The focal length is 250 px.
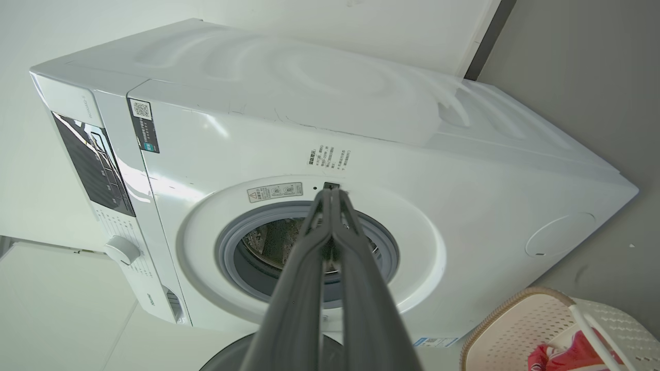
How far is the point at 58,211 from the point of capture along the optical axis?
1.05m

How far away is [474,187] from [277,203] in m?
0.28

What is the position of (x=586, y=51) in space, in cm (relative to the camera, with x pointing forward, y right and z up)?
(48.7, 52.6, 26.7)

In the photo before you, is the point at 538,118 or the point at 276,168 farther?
the point at 538,118

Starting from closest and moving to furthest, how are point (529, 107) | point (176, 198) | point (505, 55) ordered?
point (176, 198)
point (529, 107)
point (505, 55)

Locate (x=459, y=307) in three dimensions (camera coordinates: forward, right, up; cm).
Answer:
(56.2, 29.5, -28.1)

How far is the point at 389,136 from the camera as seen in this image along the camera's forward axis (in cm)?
31.1

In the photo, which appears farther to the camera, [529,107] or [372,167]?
[529,107]

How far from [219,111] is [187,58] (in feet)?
0.56

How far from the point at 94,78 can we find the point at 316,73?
1.042ft

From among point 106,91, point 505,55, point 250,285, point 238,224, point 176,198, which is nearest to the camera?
point 106,91

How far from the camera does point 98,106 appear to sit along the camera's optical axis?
0.921 feet

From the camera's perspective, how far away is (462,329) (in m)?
0.64

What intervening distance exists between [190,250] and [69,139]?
24.1 centimetres

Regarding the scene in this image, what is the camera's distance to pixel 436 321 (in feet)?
2.00

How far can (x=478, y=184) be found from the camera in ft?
1.12

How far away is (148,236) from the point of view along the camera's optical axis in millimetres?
420

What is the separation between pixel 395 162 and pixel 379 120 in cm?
6.7

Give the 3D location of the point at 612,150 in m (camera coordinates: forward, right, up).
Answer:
(0.421, 0.500, 0.055)

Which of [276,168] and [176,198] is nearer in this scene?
[276,168]

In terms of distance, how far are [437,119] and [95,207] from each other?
1.835 feet

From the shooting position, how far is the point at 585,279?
1.424 ft

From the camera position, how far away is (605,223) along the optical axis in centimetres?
41.3
